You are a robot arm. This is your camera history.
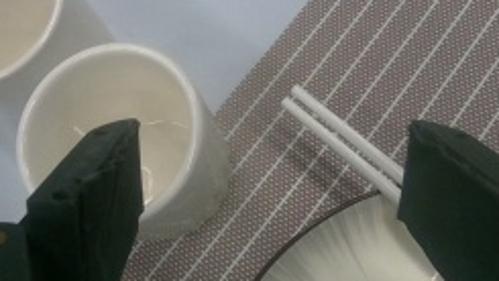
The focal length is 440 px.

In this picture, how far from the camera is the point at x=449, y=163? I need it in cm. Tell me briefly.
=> Estimated at 8.4 cm.
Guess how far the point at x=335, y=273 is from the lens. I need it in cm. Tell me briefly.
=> 17.6 cm or so.
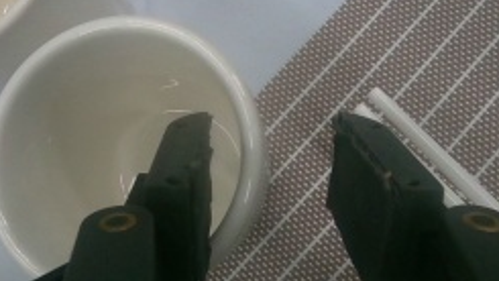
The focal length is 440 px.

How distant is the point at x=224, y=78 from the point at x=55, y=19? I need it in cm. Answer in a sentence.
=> It's about 5.2 cm.
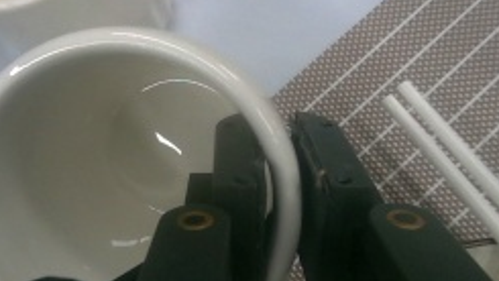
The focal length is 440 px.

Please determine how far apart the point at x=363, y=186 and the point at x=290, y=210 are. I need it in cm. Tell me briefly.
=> Estimated: 1.7 cm.
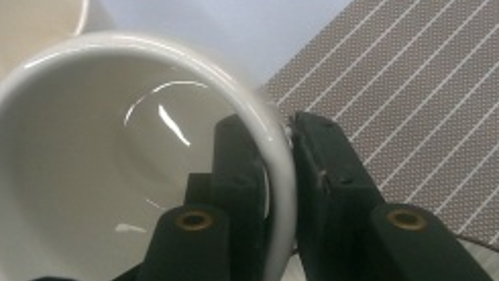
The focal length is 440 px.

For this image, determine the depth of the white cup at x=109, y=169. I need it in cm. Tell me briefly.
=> Maybe 15.2 cm.
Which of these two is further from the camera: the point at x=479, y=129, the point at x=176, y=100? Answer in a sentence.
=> The point at x=479, y=129 is deeper.
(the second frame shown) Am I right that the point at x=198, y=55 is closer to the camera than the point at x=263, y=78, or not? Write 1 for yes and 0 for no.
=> 1
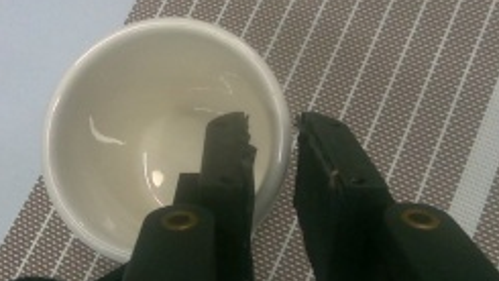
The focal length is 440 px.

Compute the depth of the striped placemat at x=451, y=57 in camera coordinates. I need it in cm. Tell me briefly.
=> Somewhere near 18.1 cm.
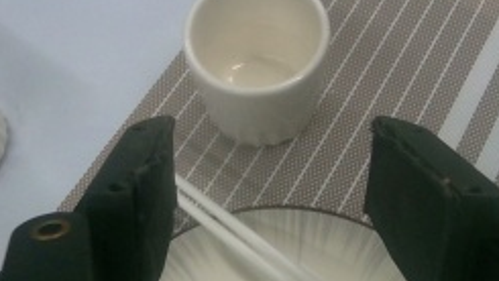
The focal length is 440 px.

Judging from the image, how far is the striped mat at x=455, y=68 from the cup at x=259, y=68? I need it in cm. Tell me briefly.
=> Roughly 11.0 cm in a straight line.
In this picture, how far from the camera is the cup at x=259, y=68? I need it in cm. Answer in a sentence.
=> That's 25.8 cm.
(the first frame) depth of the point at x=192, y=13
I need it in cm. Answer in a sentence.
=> Its depth is about 22.5 cm.
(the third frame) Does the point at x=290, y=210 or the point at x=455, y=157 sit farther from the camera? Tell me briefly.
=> The point at x=455, y=157, by depth.
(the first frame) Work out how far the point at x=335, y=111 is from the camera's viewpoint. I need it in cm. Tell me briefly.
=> 20.6 cm or so.
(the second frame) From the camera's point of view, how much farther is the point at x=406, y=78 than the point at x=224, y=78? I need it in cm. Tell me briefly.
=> Looks like 6.8 cm.
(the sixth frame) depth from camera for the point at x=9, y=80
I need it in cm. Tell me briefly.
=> About 26.7 cm.
